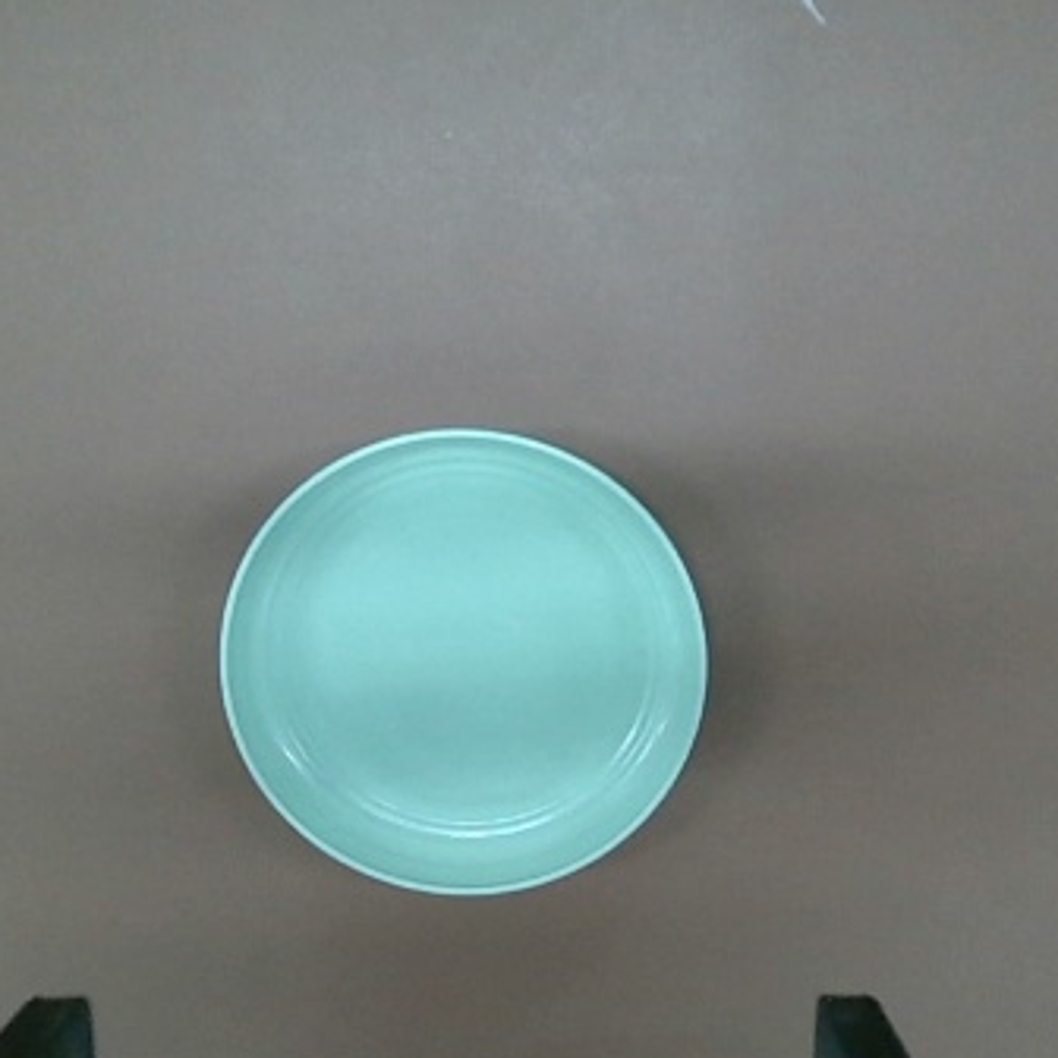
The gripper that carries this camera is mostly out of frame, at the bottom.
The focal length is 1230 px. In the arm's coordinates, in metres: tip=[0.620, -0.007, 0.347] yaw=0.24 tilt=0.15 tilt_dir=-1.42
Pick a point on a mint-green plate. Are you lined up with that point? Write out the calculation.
Mint-green plate: pixel (467, 643)
Going straight down, the gripper lands at: (521, 512)
Offset right in the picture ≈ -0.024 m
Offset up in the picture ≈ -0.056 m
Picture right, in the arm's axes = (cos(yaw), sin(yaw)) = (cos(0.24), sin(0.24)) = (0.971, 0.238)
Picture up, in the arm's axes = (-sin(yaw), cos(yaw)) = (-0.238, 0.971)
Move = offset right · picture right + offset up · picture up = -0.024 · (0.971, 0.238) + (-0.056) · (-0.238, 0.971) = (-0.010, -0.060) m
Goal = tip + move = (0.620, -0.007) + (-0.010, -0.060) = (0.610, -0.067) m
Distance to move = √((-0.010)² + (-0.060)²) = 0.061 m
Lined up (within 0.02 m)? 0.061 ≥ 0.02, so no
